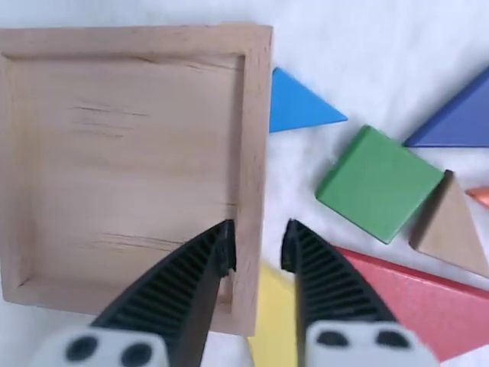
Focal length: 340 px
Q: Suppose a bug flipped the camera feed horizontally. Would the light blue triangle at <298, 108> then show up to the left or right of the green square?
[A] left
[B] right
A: B
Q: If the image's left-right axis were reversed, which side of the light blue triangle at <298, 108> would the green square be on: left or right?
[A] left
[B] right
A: A
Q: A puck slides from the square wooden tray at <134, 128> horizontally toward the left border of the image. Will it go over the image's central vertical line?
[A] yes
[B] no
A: B
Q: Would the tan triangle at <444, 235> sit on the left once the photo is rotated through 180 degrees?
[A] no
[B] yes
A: B
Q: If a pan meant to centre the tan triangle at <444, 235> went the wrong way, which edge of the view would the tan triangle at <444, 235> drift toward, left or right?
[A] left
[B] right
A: B
